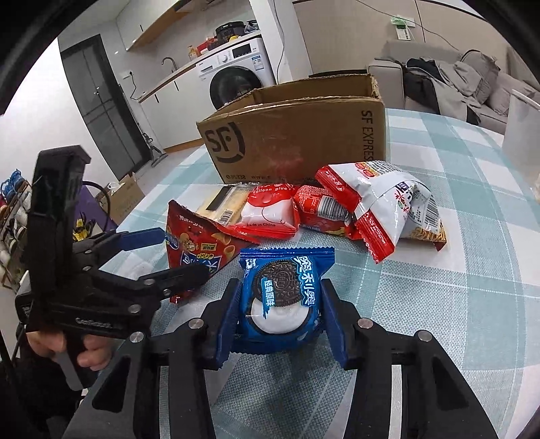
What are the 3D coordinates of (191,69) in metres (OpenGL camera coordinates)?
(-0.907, 1.683, -1.485)

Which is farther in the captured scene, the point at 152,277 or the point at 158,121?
the point at 158,121

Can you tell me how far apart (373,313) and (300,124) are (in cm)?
19.0

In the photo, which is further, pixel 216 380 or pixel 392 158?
pixel 392 158

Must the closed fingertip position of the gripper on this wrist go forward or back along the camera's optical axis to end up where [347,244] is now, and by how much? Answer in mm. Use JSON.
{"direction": "forward", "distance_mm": 68}

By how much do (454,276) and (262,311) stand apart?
0.570 ft

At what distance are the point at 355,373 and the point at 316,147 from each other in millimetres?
214

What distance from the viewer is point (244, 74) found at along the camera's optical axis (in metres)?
1.369

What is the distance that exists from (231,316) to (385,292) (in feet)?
0.420

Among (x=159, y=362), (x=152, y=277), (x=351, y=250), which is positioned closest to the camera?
(x=159, y=362)

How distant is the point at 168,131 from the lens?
7.526 feet

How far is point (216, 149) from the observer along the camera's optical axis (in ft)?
0.865

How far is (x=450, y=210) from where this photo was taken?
0.603ft

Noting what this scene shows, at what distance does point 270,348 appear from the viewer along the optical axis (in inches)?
3.92

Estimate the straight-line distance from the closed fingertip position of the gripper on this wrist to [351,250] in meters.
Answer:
0.094

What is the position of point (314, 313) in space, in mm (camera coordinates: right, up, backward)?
(18, -41, -100)

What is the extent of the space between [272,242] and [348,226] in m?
0.081

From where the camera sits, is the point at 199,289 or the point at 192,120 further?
the point at 192,120

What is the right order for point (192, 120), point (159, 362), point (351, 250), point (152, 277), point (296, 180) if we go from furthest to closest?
point (192, 120)
point (296, 180)
point (351, 250)
point (152, 277)
point (159, 362)

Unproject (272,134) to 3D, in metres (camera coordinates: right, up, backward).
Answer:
(-0.008, 0.111, -0.215)

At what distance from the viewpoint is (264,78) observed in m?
1.370

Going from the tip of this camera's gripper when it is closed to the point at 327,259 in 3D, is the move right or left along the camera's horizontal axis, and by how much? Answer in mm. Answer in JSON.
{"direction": "right", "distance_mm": 30}

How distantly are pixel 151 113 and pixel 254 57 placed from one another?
71.83 inches

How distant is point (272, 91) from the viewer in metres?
0.326

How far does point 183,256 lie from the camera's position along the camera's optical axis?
0.183m

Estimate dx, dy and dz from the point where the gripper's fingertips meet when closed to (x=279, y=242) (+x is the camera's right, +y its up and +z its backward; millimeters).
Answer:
(-1, 27, -89)

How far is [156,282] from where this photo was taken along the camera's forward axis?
0.389ft
